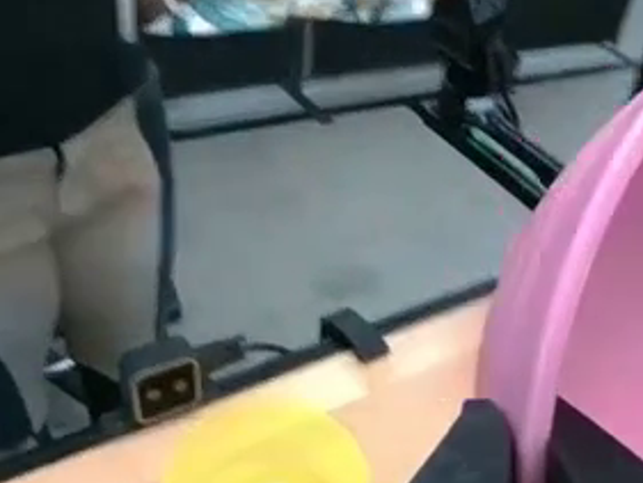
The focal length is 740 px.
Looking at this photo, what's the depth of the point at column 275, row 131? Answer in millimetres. Depth: 2418 mm.
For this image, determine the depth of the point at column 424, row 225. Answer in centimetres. I'd say 207.1 cm.
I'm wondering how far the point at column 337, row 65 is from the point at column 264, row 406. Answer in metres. My estimate is 2.092 m.
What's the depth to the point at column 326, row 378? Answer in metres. It's 0.574 m away.
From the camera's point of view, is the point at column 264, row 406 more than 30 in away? no
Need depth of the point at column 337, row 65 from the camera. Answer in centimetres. 251.0 cm or so.
